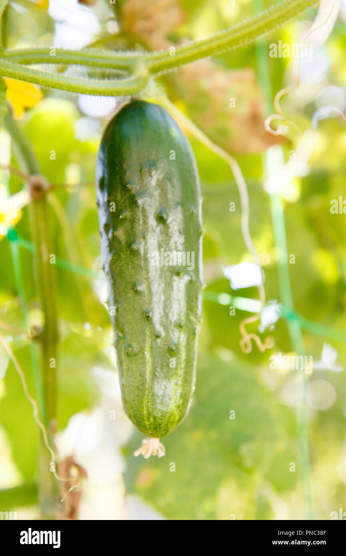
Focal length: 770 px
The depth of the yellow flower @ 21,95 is 35 centimeters.
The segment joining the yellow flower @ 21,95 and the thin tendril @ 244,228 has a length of 12 centimeters.
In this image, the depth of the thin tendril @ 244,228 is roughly 32 centimeters.
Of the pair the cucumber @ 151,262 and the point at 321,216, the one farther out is the point at 321,216.
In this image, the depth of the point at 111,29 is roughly 40 centimeters.
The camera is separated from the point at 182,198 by 27 centimeters.
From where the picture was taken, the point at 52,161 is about 45 centimeters away.
